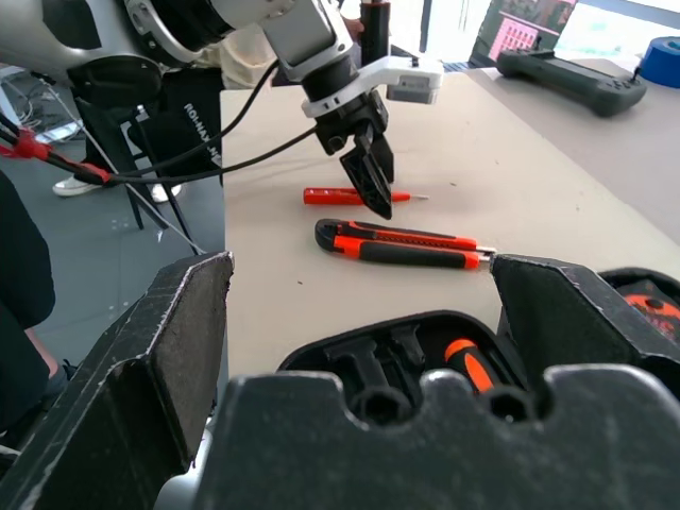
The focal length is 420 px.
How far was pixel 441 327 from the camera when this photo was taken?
274mm

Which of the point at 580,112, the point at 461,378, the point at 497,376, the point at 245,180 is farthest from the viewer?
the point at 580,112

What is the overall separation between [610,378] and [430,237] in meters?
0.304

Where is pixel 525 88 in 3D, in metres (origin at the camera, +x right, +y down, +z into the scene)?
(0.289, -0.247, 0.635)

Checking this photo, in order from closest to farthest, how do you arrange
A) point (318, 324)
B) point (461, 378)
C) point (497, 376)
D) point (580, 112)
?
point (461, 378)
point (497, 376)
point (318, 324)
point (580, 112)

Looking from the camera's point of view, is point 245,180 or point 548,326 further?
point 245,180

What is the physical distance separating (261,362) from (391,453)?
9.73 inches

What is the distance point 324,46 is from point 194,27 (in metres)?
0.095

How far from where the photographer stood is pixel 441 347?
0.874 ft

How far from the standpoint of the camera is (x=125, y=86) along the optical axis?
318 millimetres

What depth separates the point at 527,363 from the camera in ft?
0.293

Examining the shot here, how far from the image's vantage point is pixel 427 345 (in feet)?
0.879

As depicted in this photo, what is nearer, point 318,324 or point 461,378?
point 461,378

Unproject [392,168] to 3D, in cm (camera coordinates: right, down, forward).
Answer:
(5.6, -8.0, 40.8)

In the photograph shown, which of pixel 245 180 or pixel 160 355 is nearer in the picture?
pixel 160 355

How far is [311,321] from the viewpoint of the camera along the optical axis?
12.01 inches

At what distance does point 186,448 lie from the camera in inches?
2.65

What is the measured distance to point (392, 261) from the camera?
1.125 feet

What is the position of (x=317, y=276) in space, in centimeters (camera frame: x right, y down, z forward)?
(-1.4, 2.0, 33.8)

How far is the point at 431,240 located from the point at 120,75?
0.271 m

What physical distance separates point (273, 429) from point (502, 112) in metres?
0.610

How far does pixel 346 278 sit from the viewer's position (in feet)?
1.104

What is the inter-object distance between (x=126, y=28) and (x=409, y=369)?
30.4 centimetres
